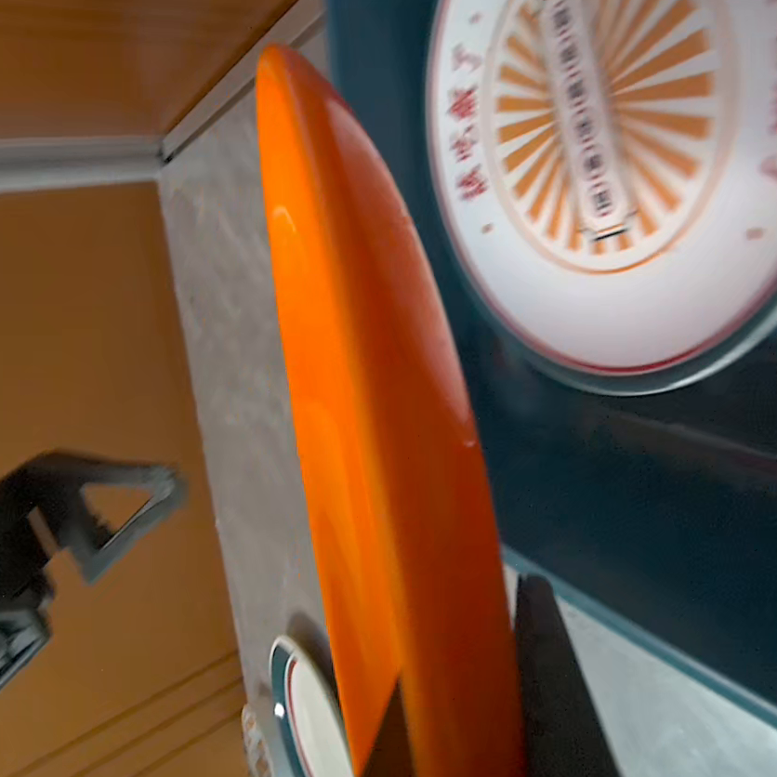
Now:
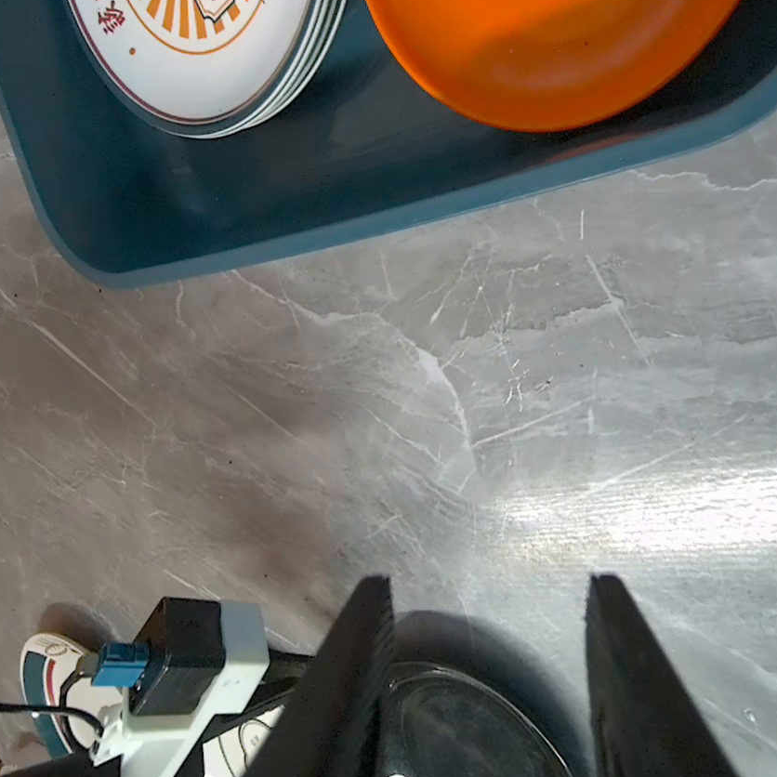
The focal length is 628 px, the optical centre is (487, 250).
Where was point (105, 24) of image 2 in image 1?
[464, 189]
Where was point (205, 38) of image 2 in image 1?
[576, 253]
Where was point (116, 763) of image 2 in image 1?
out of view
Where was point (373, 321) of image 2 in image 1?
hidden
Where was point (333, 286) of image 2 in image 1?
hidden
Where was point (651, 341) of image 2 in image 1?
out of view
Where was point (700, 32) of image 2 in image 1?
out of view
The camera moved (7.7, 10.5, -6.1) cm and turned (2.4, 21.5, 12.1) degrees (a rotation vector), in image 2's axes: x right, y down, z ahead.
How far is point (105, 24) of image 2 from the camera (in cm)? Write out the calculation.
In image 1: (464, 189)
Lens distortion: small, but non-square pixels can throw off triangulation
Depth by eye ≈ 31.1 cm
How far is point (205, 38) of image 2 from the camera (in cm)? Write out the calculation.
In image 1: (576, 253)
Lens distortion: small, but non-square pixels can throw off triangulation
Depth by eye ≈ 29.0 cm
